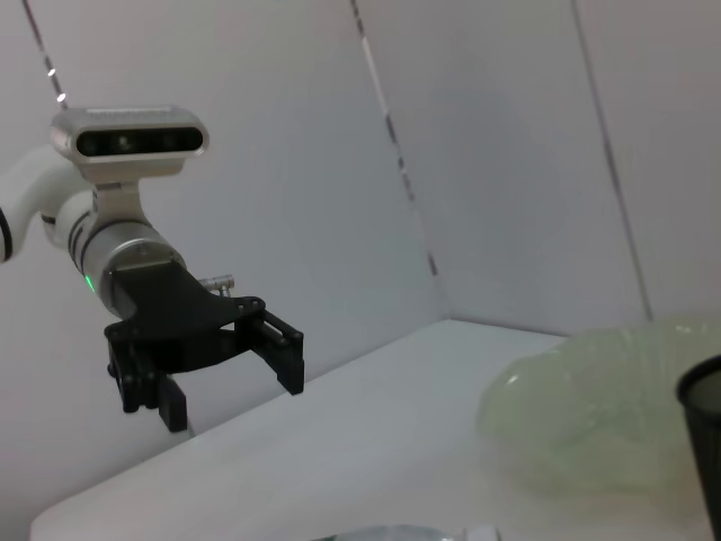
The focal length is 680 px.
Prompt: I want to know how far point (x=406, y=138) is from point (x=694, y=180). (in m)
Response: around 0.461 m

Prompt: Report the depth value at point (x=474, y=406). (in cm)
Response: around 69.2 cm

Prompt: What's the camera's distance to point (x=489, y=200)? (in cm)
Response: around 83.0 cm

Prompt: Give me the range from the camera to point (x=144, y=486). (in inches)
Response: around 30.7 in

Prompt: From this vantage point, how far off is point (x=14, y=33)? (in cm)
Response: around 77.7 cm

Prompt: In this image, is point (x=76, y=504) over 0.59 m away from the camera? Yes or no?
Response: yes

